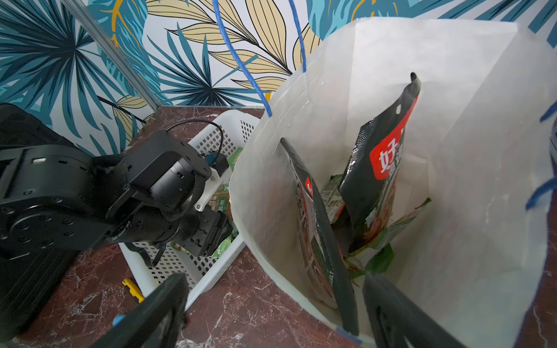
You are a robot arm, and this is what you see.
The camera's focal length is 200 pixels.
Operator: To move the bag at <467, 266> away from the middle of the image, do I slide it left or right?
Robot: right
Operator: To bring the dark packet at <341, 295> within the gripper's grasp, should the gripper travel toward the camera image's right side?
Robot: yes
